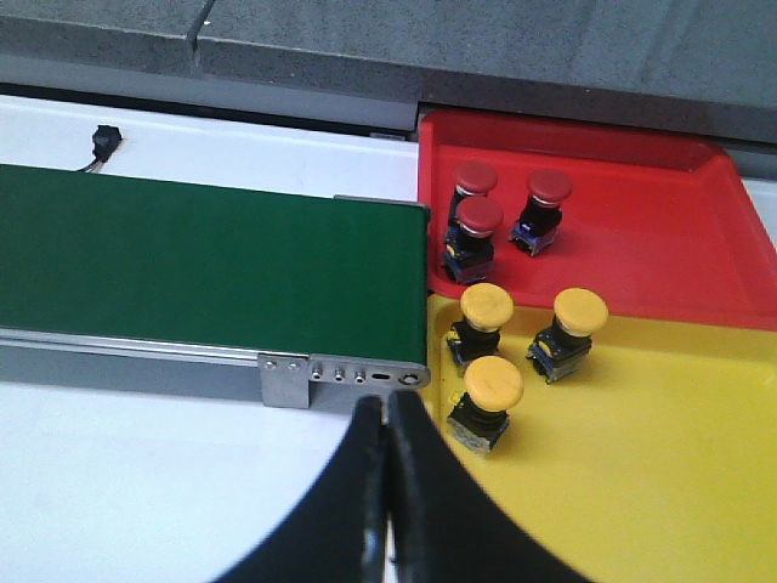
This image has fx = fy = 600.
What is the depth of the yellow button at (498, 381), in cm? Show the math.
True size ≈ 3.7 cm
Edges: (466, 390), (521, 376)
Size in the image = √((521 − 466)² + (390 − 376)²) = 57 px
Depth = focal length × true size / size in the image = 600 × 3.7 / 57 = 38.9 cm
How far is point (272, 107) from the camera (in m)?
0.637
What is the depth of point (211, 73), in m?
0.593
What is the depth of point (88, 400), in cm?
43.0
